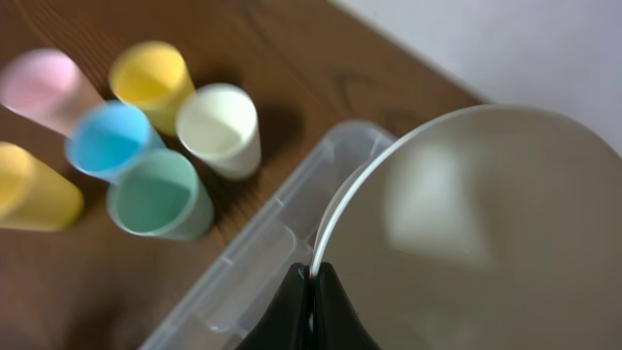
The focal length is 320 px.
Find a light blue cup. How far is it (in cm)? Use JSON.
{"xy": [113, 137], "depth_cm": 32.2}
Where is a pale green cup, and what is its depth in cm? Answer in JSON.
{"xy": [160, 207], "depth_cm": 32.4}
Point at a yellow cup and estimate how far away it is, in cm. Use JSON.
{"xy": [42, 202], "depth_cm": 29.5}
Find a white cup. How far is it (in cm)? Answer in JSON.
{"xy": [217, 117], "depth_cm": 32.2}
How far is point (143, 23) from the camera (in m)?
0.465
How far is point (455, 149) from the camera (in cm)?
11.9
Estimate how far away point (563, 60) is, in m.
0.285
